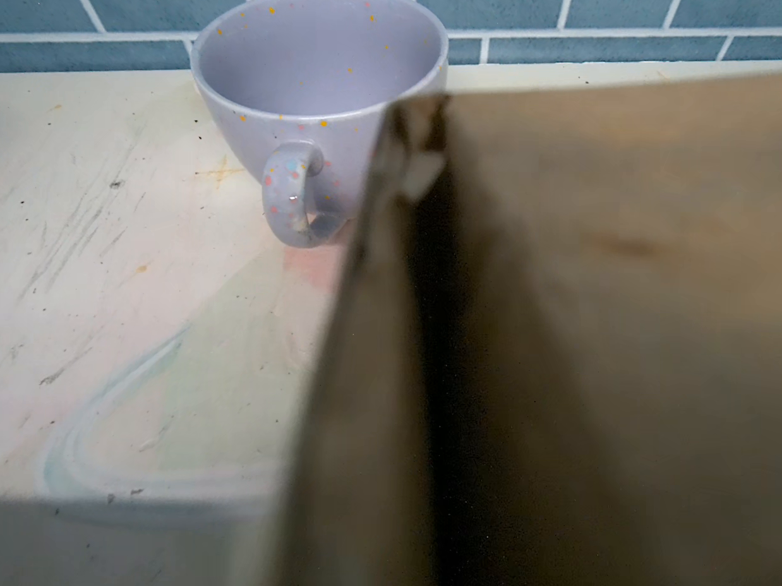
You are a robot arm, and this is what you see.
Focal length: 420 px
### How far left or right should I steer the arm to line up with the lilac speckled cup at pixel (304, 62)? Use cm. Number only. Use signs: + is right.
-7.8

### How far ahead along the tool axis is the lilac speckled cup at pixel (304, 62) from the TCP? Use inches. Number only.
8.6

